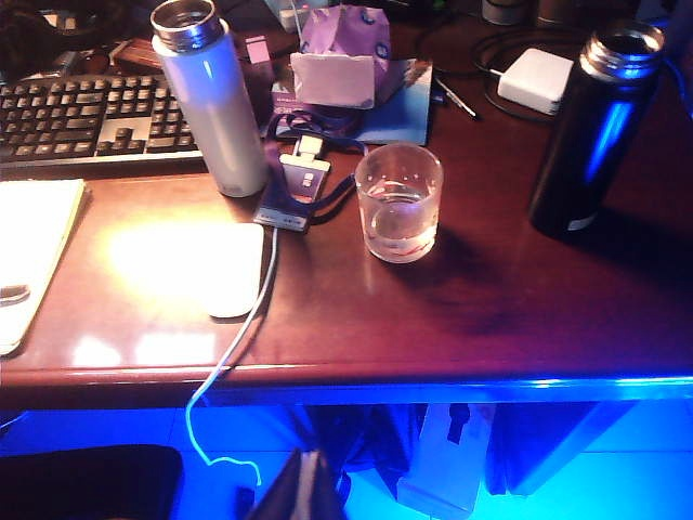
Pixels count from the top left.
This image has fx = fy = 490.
Tell me the sideways offset of the cup relative to the end effector.
A: left by 5cm B: right by 5cm
B
Report the depth value at the cup.
A: 100cm B: 206cm C: 49cm D: 422cm
C
